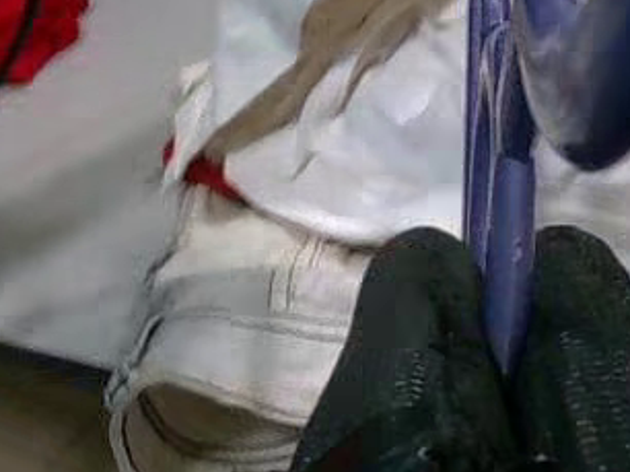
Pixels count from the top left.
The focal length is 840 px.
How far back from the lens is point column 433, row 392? Somewhere near 0.064m.
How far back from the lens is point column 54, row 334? Somewhere near 0.366m.
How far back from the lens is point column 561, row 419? Somewhere near 0.062m.
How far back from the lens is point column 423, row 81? Somewhere near 0.323m.
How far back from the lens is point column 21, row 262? Somewhere near 0.417m.
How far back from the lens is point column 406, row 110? Somewhere near 0.327m.
